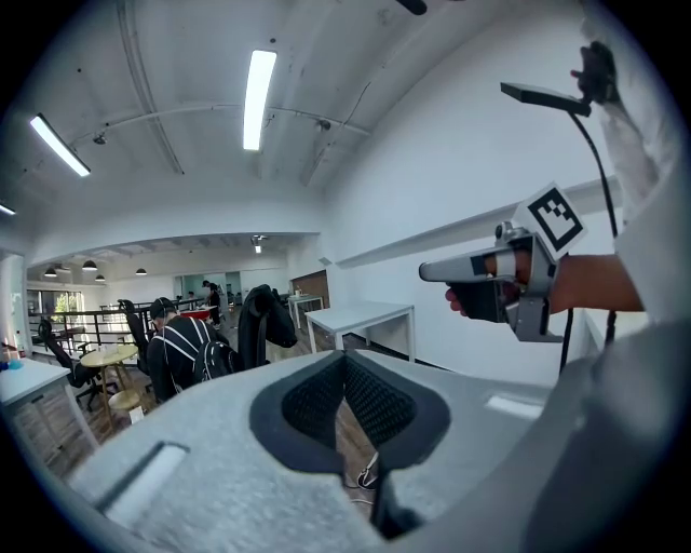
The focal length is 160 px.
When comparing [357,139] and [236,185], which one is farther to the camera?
[236,185]

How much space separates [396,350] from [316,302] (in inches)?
112.76

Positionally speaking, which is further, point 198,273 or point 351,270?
point 198,273

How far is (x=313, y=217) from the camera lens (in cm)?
309.3

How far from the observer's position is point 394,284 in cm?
198.8

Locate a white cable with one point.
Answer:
[369,472]

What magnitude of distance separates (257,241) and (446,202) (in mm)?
5154

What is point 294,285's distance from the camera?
18.169 feet

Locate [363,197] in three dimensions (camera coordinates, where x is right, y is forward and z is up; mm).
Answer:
(249, 2107, 1047)

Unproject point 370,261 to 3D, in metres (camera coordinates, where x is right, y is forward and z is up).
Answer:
(0.374, 2.346, 0.167)

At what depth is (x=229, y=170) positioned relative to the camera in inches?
91.39

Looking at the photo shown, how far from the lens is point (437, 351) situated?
1.499m

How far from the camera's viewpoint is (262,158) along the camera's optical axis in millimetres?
2132

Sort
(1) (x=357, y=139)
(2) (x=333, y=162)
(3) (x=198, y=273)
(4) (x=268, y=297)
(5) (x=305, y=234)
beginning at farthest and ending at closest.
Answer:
(3) (x=198, y=273), (5) (x=305, y=234), (2) (x=333, y=162), (1) (x=357, y=139), (4) (x=268, y=297)

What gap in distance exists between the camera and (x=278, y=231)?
9.026 feet

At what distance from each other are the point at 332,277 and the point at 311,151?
7.719ft

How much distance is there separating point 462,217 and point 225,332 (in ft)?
17.732

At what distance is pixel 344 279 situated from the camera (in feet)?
9.965
